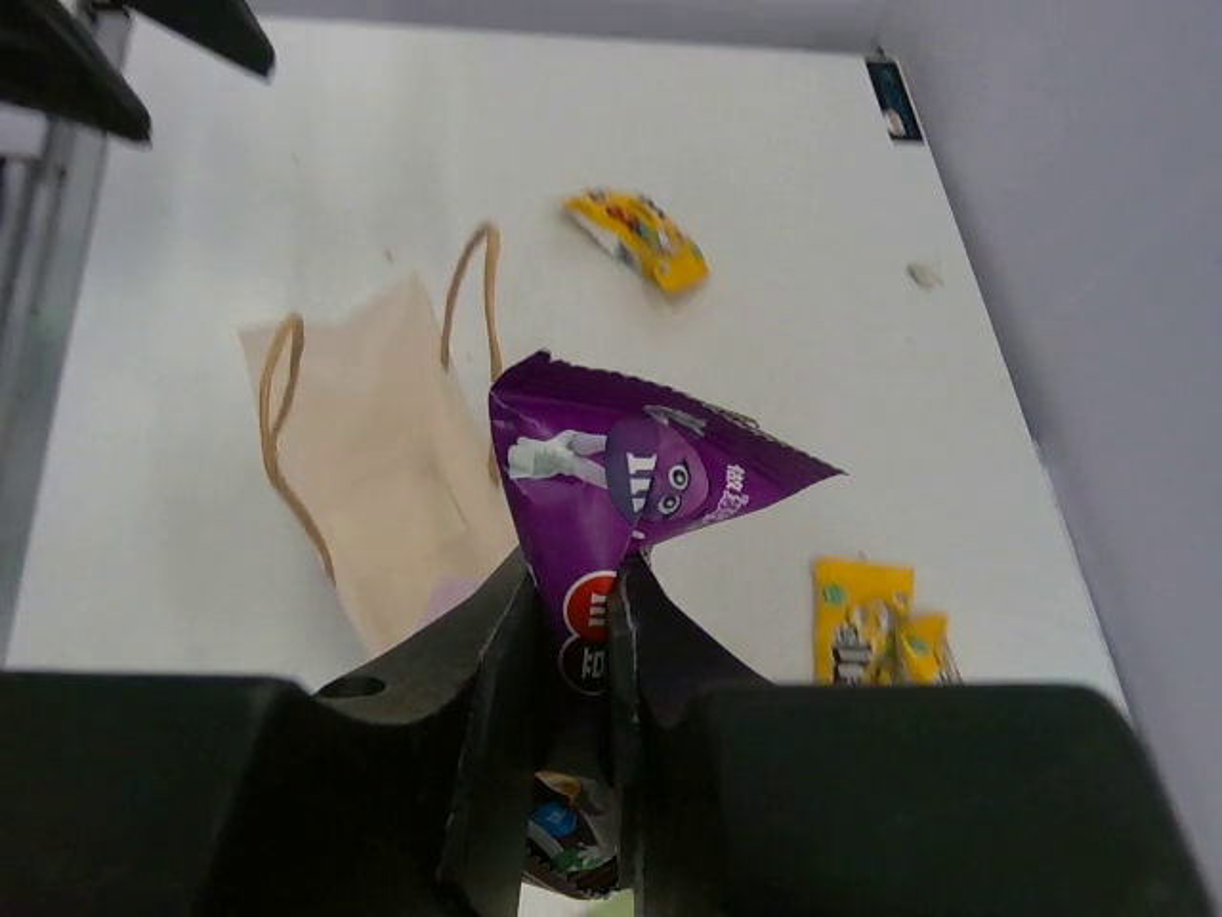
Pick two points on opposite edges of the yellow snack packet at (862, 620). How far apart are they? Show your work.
Actual span ≈ 5.7 cm
Opposite edges: (816, 620), (904, 620)
Apparent span = 904 - 816 = 88 px
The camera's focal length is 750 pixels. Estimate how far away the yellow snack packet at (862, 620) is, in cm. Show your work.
Depth = focal length × actual span / apparent span = 750 × 5.7 / 88 = 48.6 cm
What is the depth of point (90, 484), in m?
0.463
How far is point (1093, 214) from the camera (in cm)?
53.9
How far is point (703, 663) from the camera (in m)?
0.084
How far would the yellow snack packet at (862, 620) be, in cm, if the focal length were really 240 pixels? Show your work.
Depth = focal length × actual span / apparent span = 240 × 5.7 / 88 = 15.5 cm
